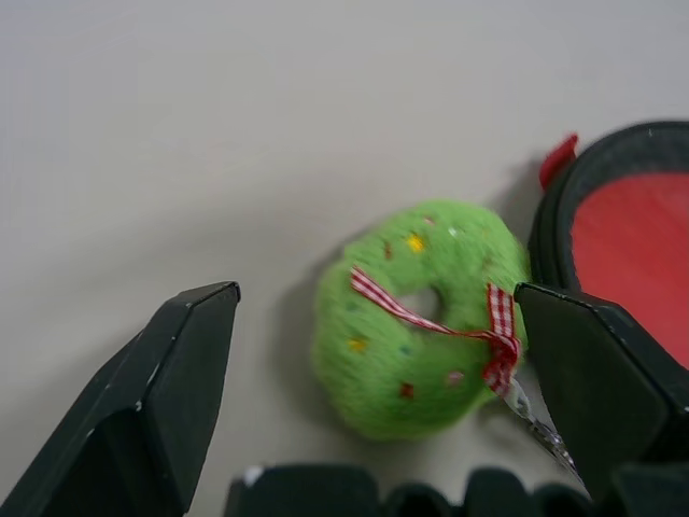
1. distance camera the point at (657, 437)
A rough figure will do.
61 mm
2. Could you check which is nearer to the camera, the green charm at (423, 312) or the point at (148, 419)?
The point at (148, 419)
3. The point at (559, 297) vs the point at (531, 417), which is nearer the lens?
The point at (559, 297)
